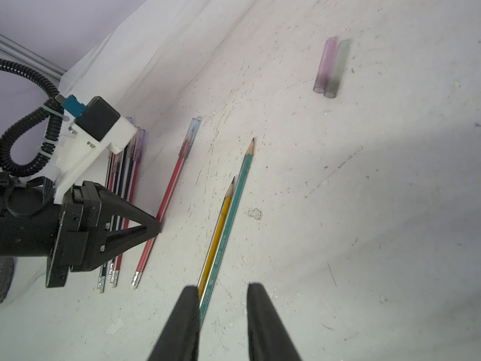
1. Which way to the green pencil at pixel <250, 151> from the tool tip, left or right?
Right
2. How far must I push the gripper forward so the fingertips line up with the yellow pencil at pixel <230, 191> in mm?
Approximately 140 millimeters
3. Left/right offset of the yellow pencil at pixel <230, 191> with respect to the end effector in mm?
Right: 9 millimeters
